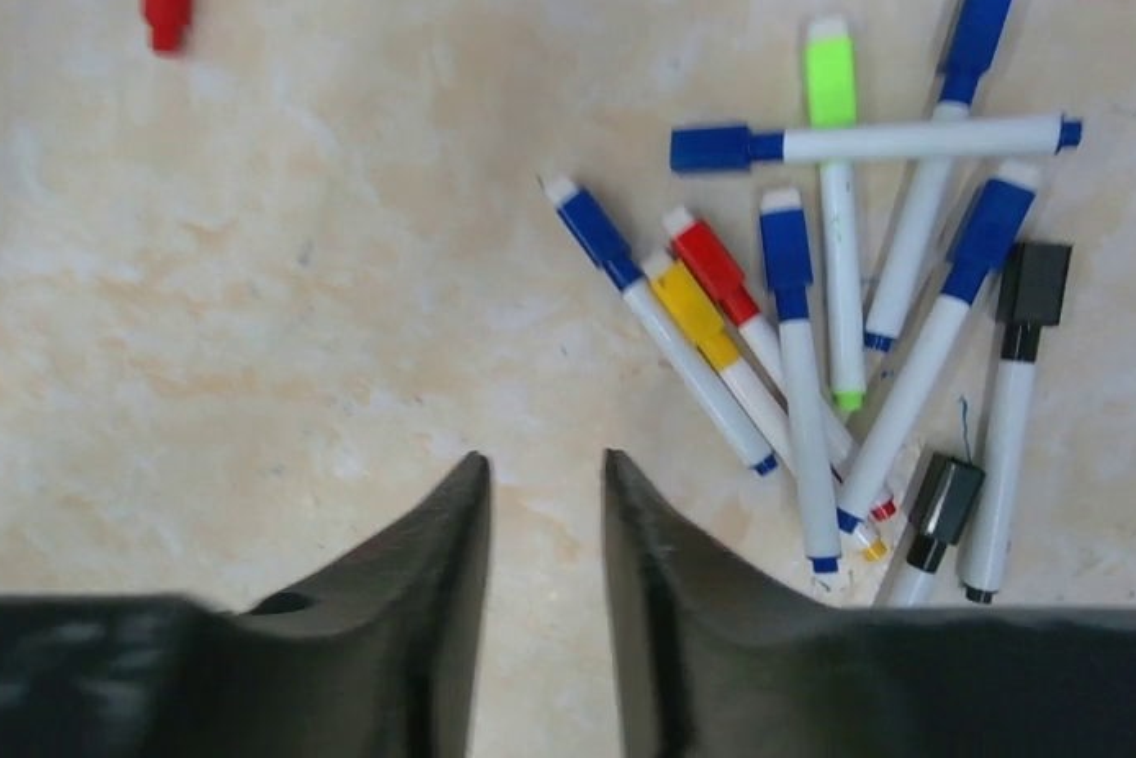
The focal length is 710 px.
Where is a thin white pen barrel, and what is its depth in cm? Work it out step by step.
Pixel: (982, 554)
Edge pixels: (977, 588), (1019, 361)
Span in the image = sqrt((1019 - 977)^2 + (588 - 361)^2) = 231 px
Physical span: about 6.8 cm
Depth = focal length * physical span / span in the image = 710 * 6.8 / 231 = 20.9 cm
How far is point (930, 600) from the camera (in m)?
0.214
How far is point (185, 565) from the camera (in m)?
0.278
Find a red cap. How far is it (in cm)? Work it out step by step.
Pixel: (703, 254)
Edge pixels: (684, 228), (750, 318)
Span in the image = sqrt((750 - 684)^2 + (318 - 228)^2) = 112 px
Physical span: about 3.3 cm
Depth = focal length * physical span / span in the image = 710 * 3.3 / 112 = 20.9 cm
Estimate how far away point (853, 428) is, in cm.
21.5
